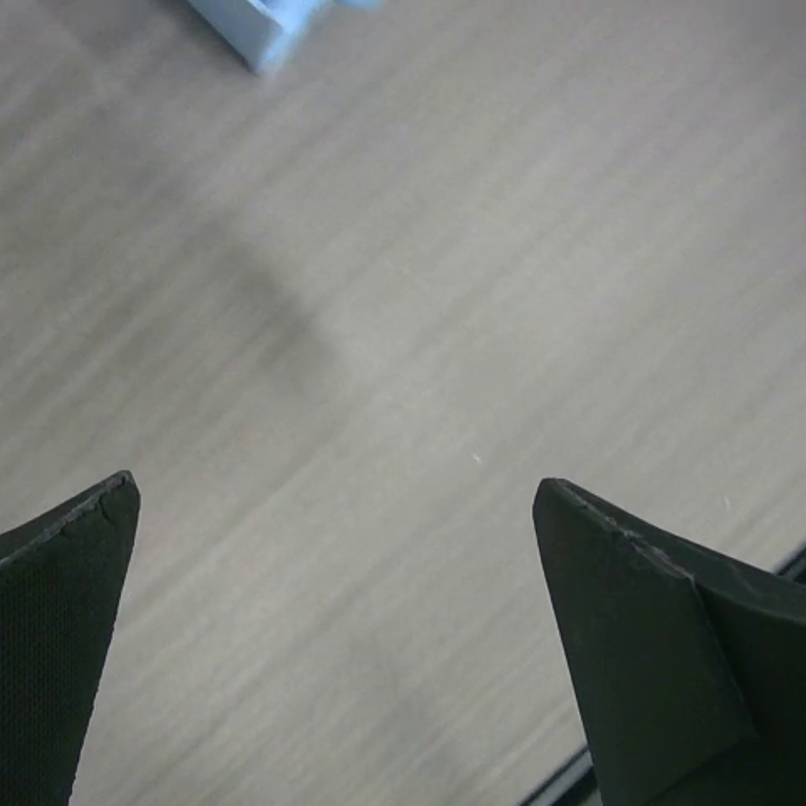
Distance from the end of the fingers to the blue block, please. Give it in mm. 144 mm
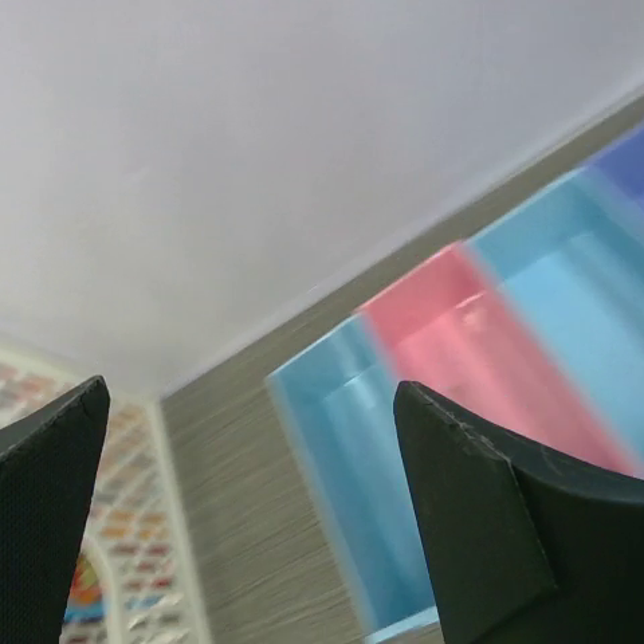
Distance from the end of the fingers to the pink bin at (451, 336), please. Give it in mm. 252 mm
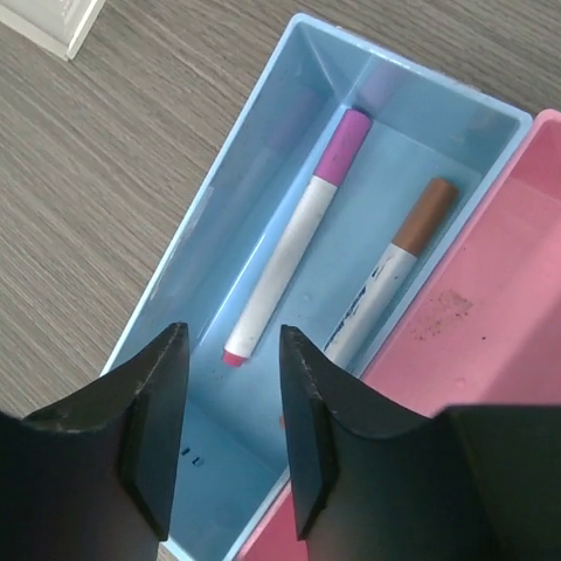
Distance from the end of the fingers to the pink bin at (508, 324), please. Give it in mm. 113 mm
